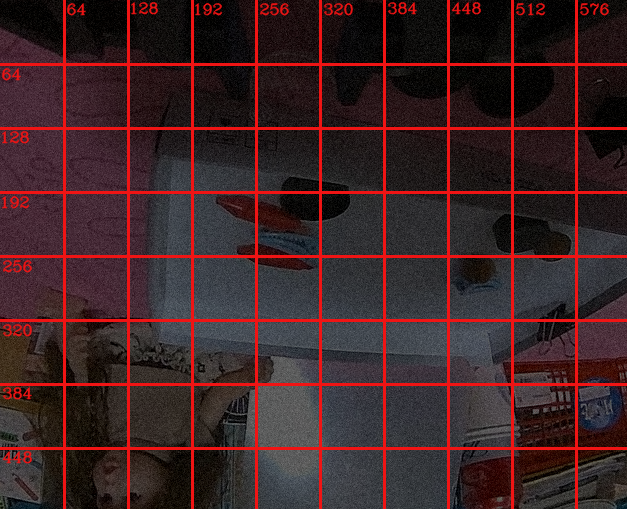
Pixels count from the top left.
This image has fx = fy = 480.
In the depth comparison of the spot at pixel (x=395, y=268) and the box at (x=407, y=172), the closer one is the box at (x=407, y=172).
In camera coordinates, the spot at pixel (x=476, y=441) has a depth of 0.46 metres.
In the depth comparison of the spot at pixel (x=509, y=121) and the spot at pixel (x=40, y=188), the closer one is the spot at pixel (x=509, y=121).
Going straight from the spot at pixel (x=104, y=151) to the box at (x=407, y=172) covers 0.14 metres.
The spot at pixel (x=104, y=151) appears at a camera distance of 0.21 metres.
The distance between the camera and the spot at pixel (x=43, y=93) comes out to 0.18 metres.
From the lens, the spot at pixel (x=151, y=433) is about 0.39 metres away.
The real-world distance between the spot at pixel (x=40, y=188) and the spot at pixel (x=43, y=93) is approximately 0.08 metres.
